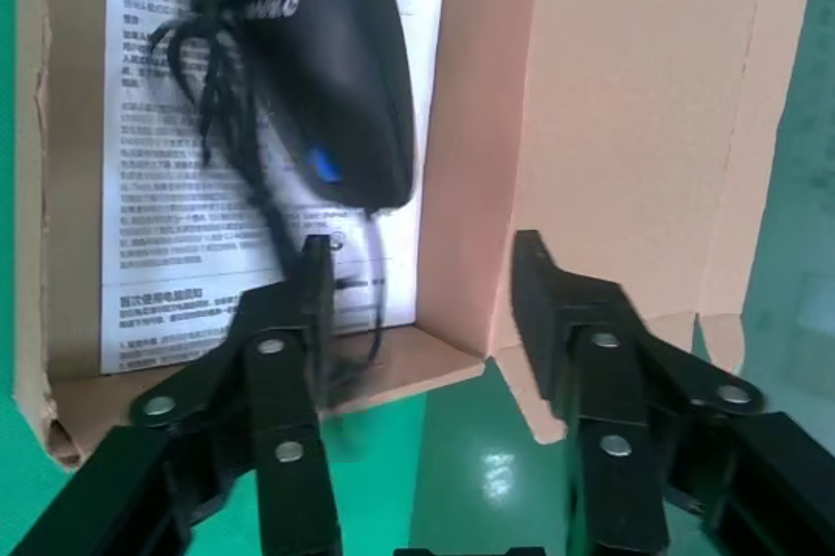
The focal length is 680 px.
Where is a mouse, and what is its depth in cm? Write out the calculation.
Location: (323, 22)
Endpoints: (253, 70), (404, 43)
Size in pixels = √((404 - 253)² + (70 - 43)²) = 153 px
Real size ≈ 5.3 cm
Depth = focal length · real size / size in pixels = 680 · 5.3 / 153 = 23.6 cm
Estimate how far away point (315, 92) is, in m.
0.223
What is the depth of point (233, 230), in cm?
26.2
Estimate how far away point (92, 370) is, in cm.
23.7
